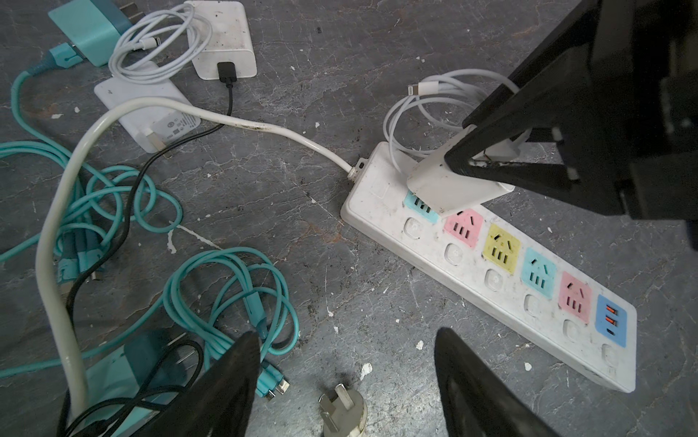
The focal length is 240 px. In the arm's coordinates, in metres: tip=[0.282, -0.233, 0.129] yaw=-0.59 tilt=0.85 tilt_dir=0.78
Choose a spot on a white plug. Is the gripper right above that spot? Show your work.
White plug: pixel (345, 413)
Spot straight below the gripper: (317, 326)
Error right in the image ≈ 0.020 m
Error up in the image ≈ -0.051 m
Image right, in the arm's axes = (cos(yaw), sin(yaw)) = (cos(-0.59), sin(-0.59)) = (0.831, -0.556)
Image up, in the arm's axes = (-sin(yaw), cos(yaw)) = (0.556, 0.831)
Move = error right * image right + error up * image up = 0.020 * (0.831, -0.556) + (-0.051) * (0.556, 0.831) = (-0.012, -0.054) m
New position = tip + move = (0.282, -0.233) + (-0.012, -0.054) = (0.270, -0.287) m
Length of the move = sqrt((-0.012)^2 + (-0.054)^2) = 0.055 m
Lined up (within 0.02 m)? 0.055 >= 0.02, so no
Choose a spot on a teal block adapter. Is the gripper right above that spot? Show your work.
Teal block adapter: pixel (93, 22)
Spot straight below the gripper: (317, 326)
Error right in the image ≈ -0.205 m
Error up in the image ≈ 0.227 m
Image right, in the arm's axes = (cos(yaw), sin(yaw)) = (cos(-0.59), sin(-0.59)) = (0.831, -0.556)
Image up, in the arm's axes = (-sin(yaw), cos(yaw)) = (0.556, 0.831)
Move = error right * image right + error up * image up = -0.205 * (0.831, -0.556) + 0.227 * (0.556, 0.831) = (-0.044, 0.303) m
New position = tip + move = (0.282, -0.233) + (-0.044, 0.303) = (0.238, 0.070) m
Length of the move = sqrt((-0.044)^2 + 0.303^2) = 0.306 m
Lined up (within 0.02 m)? 0.306 >= 0.02, so no
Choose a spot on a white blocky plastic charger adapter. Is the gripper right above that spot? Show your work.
White blocky plastic charger adapter: pixel (229, 47)
Spot straight below the gripper: (317, 326)
Error right in the image ≈ -0.095 m
Error up in the image ≈ 0.223 m
Image right, in the arm's axes = (cos(yaw), sin(yaw)) = (cos(-0.59), sin(-0.59)) = (0.831, -0.556)
Image up, in the arm's axes = (-sin(yaw), cos(yaw)) = (0.556, 0.831)
Move = error right * image right + error up * image up = -0.095 * (0.831, -0.556) + 0.223 * (0.556, 0.831) = (0.045, 0.238) m
New position = tip + move = (0.282, -0.233) + (0.045, 0.238) = (0.327, 0.005) m
Length of the move = sqrt(0.045^2 + 0.238^2) = 0.242 m
Lined up (within 0.02 m)? 0.242 >= 0.02, so no
